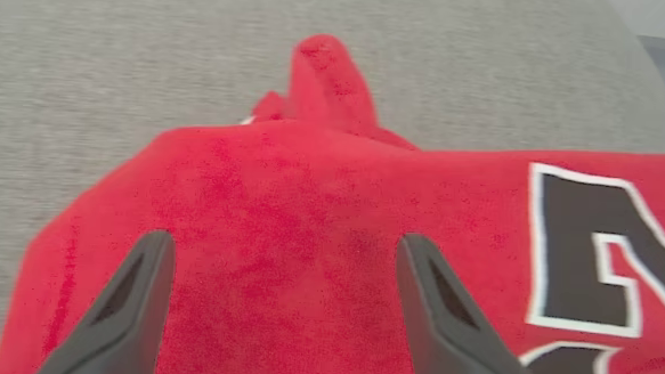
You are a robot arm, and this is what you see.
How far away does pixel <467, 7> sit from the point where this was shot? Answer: 30.0 centimeters
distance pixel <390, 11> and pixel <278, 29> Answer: 6.0 centimeters
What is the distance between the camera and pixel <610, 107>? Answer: 27.7 centimeters
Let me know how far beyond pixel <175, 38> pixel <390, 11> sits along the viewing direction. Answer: 4.0 centimeters
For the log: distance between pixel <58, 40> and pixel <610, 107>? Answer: 25.3 centimeters
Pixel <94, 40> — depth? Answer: 23.4 centimeters
